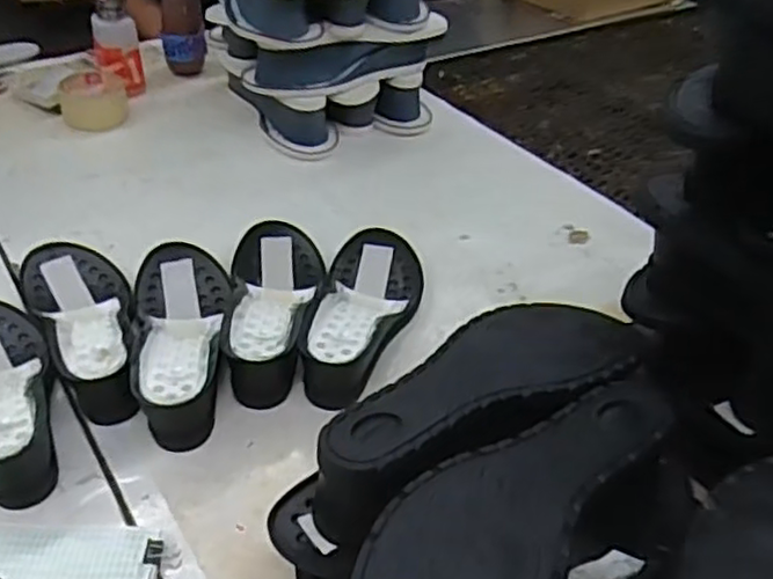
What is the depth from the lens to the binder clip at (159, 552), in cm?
53.0
